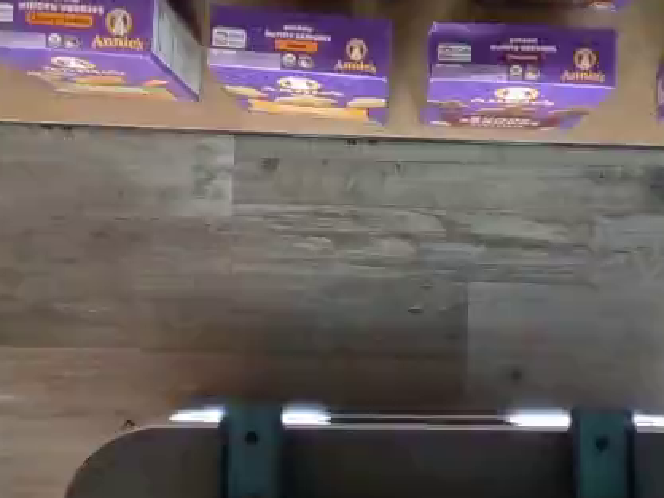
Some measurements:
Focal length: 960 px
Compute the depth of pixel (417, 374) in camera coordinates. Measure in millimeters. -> roughly 992 millimetres
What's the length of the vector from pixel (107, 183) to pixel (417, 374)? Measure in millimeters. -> roughly 381 millimetres
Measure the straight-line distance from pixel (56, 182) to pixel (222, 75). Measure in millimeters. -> roughly 328 millimetres
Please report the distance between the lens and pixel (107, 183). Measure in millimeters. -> roughly 1017 millimetres
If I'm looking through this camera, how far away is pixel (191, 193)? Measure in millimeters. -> roughly 1012 millimetres
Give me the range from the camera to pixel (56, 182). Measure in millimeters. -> roughly 1020 millimetres
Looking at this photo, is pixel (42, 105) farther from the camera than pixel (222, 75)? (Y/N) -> Y
